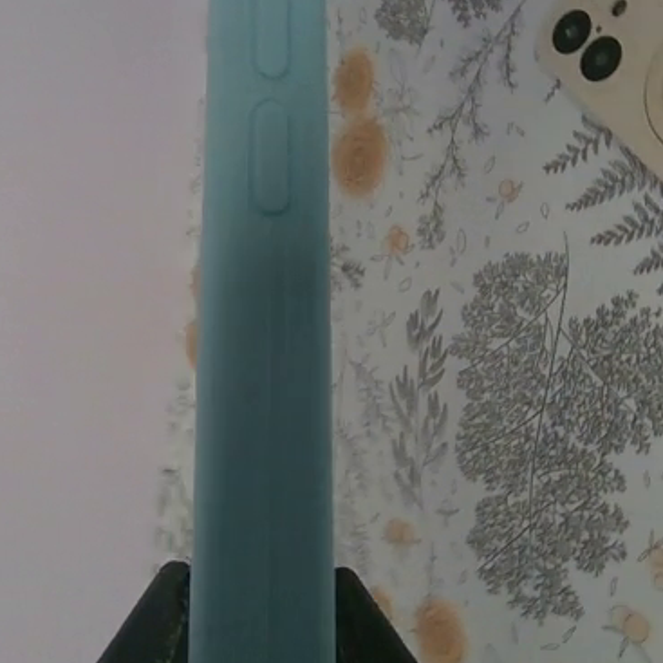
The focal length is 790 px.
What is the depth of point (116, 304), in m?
0.526
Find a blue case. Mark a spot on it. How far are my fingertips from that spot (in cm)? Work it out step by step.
Where the fingertips would meet: at (262, 605), depth: about 9.5 cm
Blue case: at (262, 568), depth: about 6.4 cm
Forward = object depth - fingertip depth = 6.4 - 9.5 = -3.1 cm
Right of the fingertips: about -0.1 cm
Down from the fingertips: about -1.4 cm
Total distance = sqrt(forward^2 + right^2 + down^2) = sqrt((-3.1)^2 + (-0.1)^2 + (-1.4)^2) = 3.4 cm
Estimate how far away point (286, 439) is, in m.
0.067
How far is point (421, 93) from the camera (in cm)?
37.4
